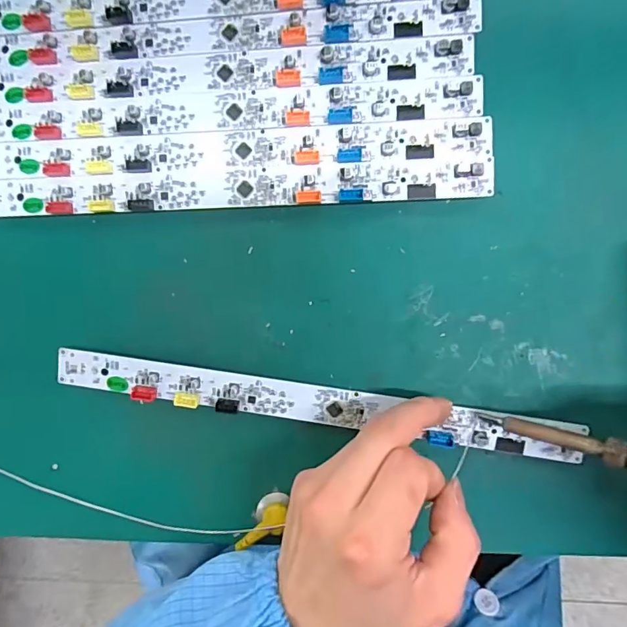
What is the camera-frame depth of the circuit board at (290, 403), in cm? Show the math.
Edge pixels: (57, 372), (574, 451)
True size parallel to the image plane ≈ 28.9 cm
Apparent size = sqrt((574 - 57)^2 + (451 - 372)^2) = 523 px
Focal length ≈ 460 px
Distance from the camera = focal length * true size / apparent size = 460 * 28.9 / 523 = 25.4 cm
